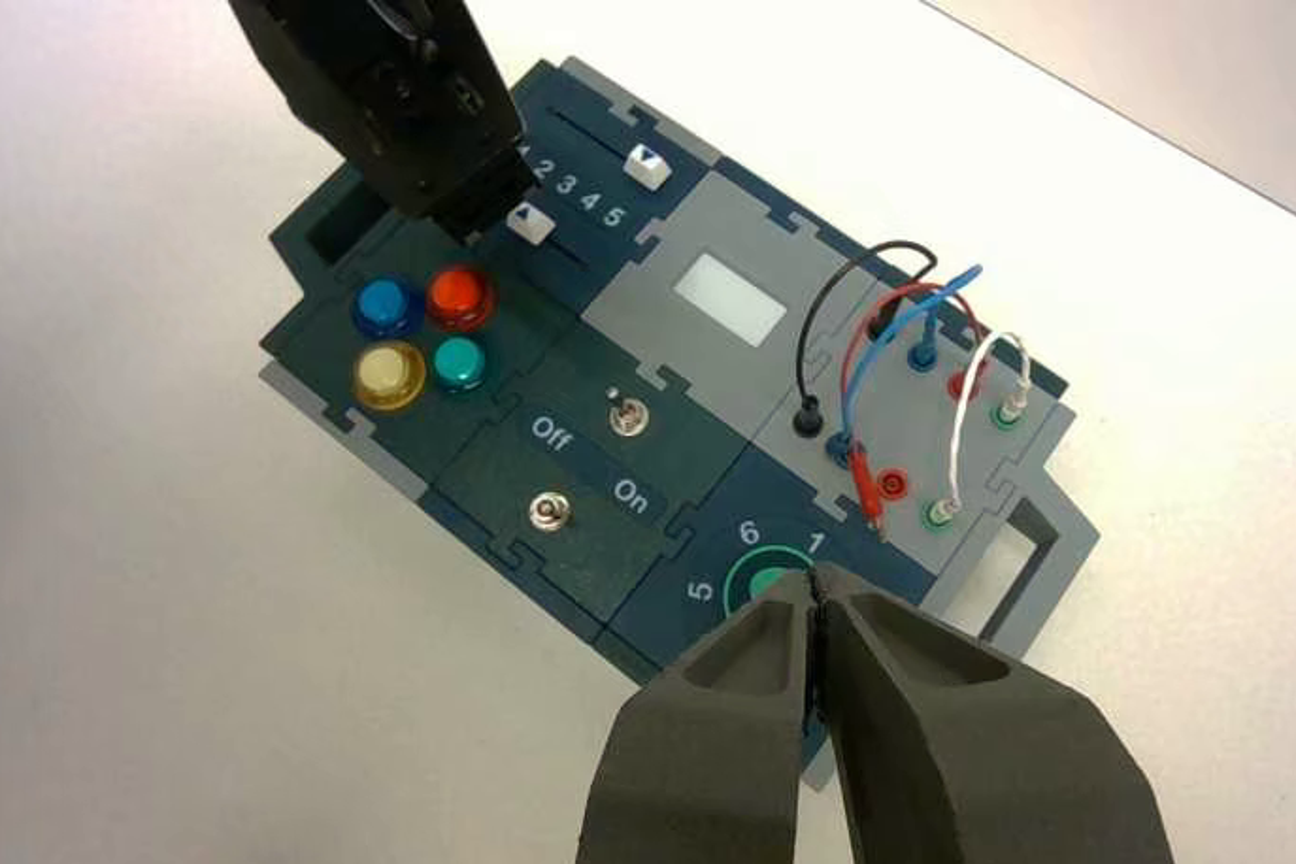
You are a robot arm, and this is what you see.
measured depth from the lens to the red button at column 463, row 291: 360 millimetres
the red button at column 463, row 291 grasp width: 28 millimetres
